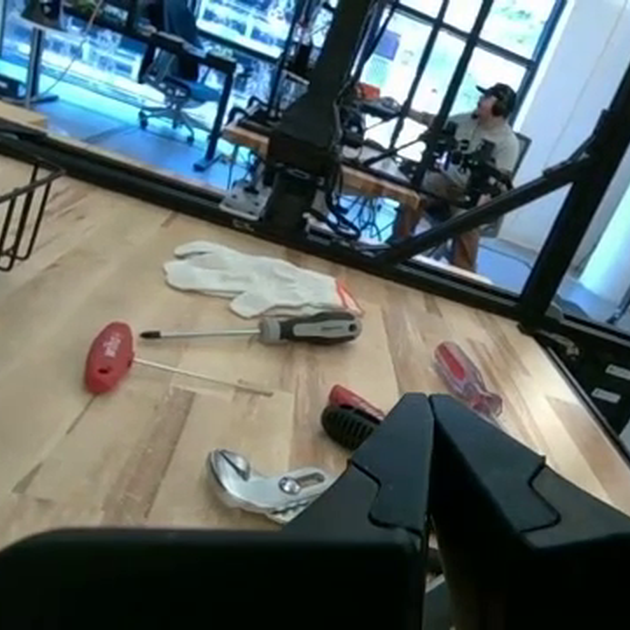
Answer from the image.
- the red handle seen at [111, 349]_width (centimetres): 2.4
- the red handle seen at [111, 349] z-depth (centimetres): 33.4
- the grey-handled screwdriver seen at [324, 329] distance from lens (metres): 0.463
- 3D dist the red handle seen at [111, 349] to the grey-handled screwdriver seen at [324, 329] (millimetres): 174
